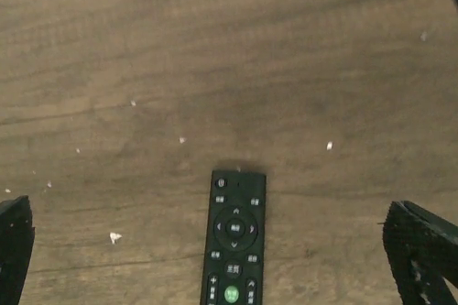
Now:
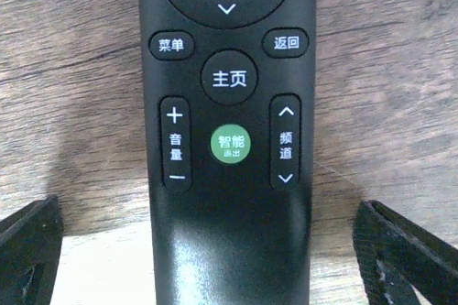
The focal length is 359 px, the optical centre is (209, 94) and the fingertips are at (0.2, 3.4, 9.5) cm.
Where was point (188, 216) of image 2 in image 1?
out of view
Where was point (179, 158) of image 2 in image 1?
[212, 298]
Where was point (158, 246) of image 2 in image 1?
out of view
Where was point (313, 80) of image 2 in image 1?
[262, 274]
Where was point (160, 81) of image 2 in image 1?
[210, 267]
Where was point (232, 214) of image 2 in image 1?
out of view
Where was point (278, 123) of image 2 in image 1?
[248, 288]
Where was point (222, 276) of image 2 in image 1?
out of view
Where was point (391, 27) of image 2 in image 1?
[293, 259]
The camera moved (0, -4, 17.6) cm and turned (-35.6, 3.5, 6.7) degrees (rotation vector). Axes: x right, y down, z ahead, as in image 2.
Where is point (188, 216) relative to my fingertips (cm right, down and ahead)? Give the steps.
Same point in image 1: out of view, so can't triangulate
Depth ≈ 8.1 cm
Right of the camera = (x - centre x) · depth / focal length = (188 - 209) · 8.1 / 359 = -0.5 cm
Down from the camera = (y - centre y) · depth / focal length = (216 - 94) · 8.1 / 359 = 2.8 cm
Offset = (right, down, depth) - fingertips = (-0.5, 2.8, 8.1) - (0.2, 3.4, 9.5) = (-0.7, -0.6, -1.4) cm
If I closed now, would that point be between the fingertips? maybe
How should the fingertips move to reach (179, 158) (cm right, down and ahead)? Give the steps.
Same point in image 1: (212, 298)
Lens distortion: small
With the camera's turn undone = (212, 298) rotated by (35.6, -3.5, -6.7) degrees = (199, 56)
Disparity in y = 56 - 158 = -102 px
Pixels from centre = 56 - 94 = -38 px
Depth = (focal length · move down - pixels from centre · move ahead) / disparity = (359 · (-4) - (-38) · 17.6) / (-102) = (-1436 - (-668.8)) / (-102) = -767.2 / (-102) = 7.5 cm
Right of the camera = (x - centre x) · depth / focal length = (179 - 209) · 7.5 / 359 = -0.6 cm
Down from the camera = (y - centre y) · depth / focal length = (158 - 94) · 7.5 / 359 = 1.3 cm
Offset = (right, down, depth) - fingertips = (-0.6, 1.3, 7.5) - (0.2, 3.4, 9.5) = (-0.8, -2.1, -2.0) cm
If I closed now, would that point be between the fingertips? no
